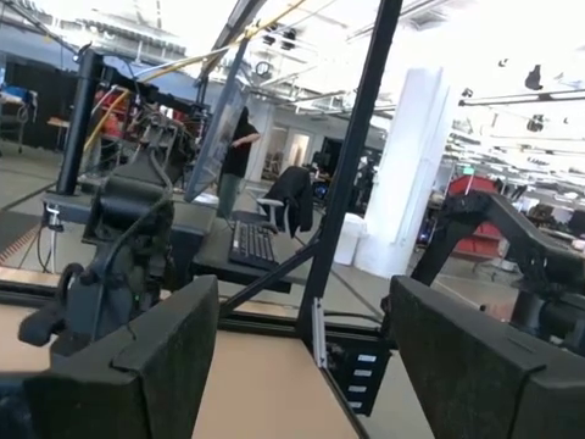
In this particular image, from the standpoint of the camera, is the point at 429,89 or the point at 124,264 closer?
the point at 124,264

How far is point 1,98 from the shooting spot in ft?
15.666

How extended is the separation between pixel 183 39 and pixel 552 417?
578.9cm

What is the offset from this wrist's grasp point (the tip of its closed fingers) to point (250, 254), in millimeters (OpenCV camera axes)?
(-129, 82, 1048)

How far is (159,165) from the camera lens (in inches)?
20.39

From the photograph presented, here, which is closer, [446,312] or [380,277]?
[446,312]

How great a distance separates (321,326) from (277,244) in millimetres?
523

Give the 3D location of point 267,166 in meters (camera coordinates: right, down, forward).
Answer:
(-0.348, -0.717, 5.349)

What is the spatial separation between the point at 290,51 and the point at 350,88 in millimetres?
915

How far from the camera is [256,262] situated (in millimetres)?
1141

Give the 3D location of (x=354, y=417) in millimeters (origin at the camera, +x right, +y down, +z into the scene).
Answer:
(106, 344, 687)

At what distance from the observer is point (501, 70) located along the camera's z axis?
4812 millimetres

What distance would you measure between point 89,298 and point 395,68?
493.8 cm

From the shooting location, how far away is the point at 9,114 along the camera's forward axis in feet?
15.922

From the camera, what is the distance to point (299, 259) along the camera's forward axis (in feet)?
2.940

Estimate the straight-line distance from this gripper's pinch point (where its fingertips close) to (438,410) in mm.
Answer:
42

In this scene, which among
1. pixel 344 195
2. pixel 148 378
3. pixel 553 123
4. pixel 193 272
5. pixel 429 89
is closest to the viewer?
pixel 148 378

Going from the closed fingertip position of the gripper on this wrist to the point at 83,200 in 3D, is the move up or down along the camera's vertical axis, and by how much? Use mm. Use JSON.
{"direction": "up", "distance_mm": 75}

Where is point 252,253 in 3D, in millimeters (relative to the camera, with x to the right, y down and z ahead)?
(-120, 100, 1175)

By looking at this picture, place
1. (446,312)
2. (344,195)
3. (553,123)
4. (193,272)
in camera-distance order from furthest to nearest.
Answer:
(553,123) > (193,272) > (344,195) > (446,312)

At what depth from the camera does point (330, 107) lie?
533.1cm

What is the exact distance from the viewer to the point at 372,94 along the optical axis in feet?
2.718

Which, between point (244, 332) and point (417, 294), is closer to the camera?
point (417, 294)

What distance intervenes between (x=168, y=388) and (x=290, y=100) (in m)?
5.459

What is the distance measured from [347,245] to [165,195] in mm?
4253

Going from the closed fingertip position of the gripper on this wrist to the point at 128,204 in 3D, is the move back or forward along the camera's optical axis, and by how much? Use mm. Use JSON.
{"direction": "forward", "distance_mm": 294}

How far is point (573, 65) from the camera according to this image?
171.93 inches
